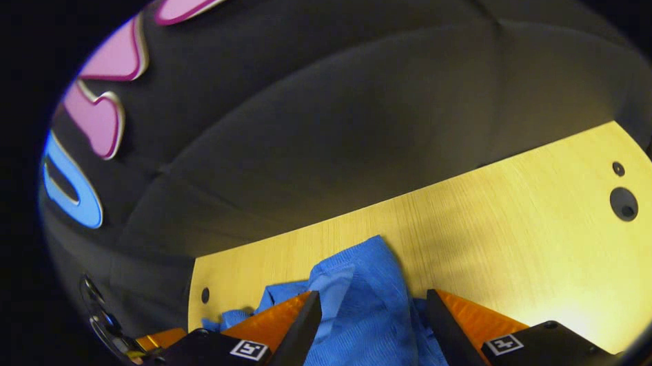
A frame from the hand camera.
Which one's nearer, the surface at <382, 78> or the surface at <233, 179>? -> the surface at <382, 78>
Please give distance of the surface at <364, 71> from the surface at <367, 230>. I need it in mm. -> ~232 mm
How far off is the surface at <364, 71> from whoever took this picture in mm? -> ~138 mm
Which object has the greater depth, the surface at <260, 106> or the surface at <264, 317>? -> the surface at <260, 106>
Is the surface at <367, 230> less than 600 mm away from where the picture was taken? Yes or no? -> yes
